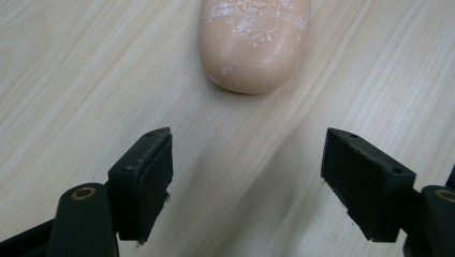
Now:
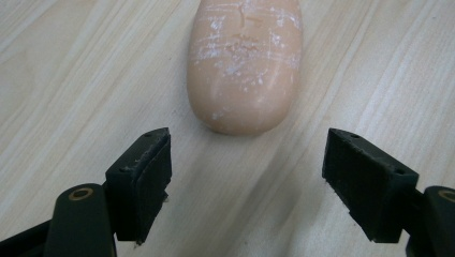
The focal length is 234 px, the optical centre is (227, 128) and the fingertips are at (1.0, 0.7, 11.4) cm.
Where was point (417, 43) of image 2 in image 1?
[421, 17]
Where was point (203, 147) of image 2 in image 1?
[210, 105]
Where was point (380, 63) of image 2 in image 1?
[383, 35]
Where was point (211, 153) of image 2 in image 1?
[219, 110]
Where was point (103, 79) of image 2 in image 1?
[117, 40]
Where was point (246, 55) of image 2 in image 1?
[256, 13]
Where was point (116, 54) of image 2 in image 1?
[130, 17]
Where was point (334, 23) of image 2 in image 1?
out of view
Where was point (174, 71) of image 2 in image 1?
[185, 35]
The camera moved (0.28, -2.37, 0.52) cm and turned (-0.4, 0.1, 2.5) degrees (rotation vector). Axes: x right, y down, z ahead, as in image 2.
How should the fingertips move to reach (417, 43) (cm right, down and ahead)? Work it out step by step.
Same point in image 1: (421, 17)
Lens distortion: small
Corrected for the turn = (421, 17) rotated by (0.4, -0.1, -2.5) degrees = (416, 7)
Shift in y = 7 − 43 = -36 px
Pixels from centre = 7 − 128 = -121 px
Depth = (focal length × move down − pixels from centre × move ahead) ÷ shift = (234 × (-2.37) − (-121) × 0.52) ÷ (-36) = (-554.58 − (-62.92)) ÷ (-36) = -491.66 ÷ (-36) = 13.7 cm
Right of the camera ≈ 11.3 cm
Down from the camera ≈ -5.1 cm
Offset = (right, down, depth) − fingertips = (11.3, -5.1, 13.7) − (1.0, 0.7, 11.4) = (10.3, -5.8, 2.3) cm
Would the fingertips close on that exact spot? no
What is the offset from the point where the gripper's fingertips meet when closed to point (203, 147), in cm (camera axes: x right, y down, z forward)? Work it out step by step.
Same point in image 1: (210, 105)
Lens distortion: small
Corrected for the turn = (210, 105) rotated by (0.4, -0.1, -2.5) degrees = (209, 104)
Shift in y = 104 − 147 = -43 px
Pixels from centre = 104 − 128 = -24 px
Depth = (focal length × move down − pixels from centre × move ahead) ÷ shift = (234 × (-2.37) − (-24) × 0.52) ÷ (-43) = (-554.58 − (-12.48)) ÷ (-43) = -542.1 ÷ (-43) = 12.6 cm
Right of the camera = (x − centre x) × depth ÷ focal length = (203 − 227) × 12.6 ÷ 234 = -1.3 cm
Down from the camera = (y − centre y) × depth ÷ focal length = (147 − 128) × 12.6 ÷ 234 = 1.0 cm
Offset = (right, down, depth) − fingertips = (-1.3, 1.0, 12.6) − (1.0, 0.7, 11.4) = (-2.3, 0.3, 1.2) cm
Would the fingertips close on that exact spot? maybe
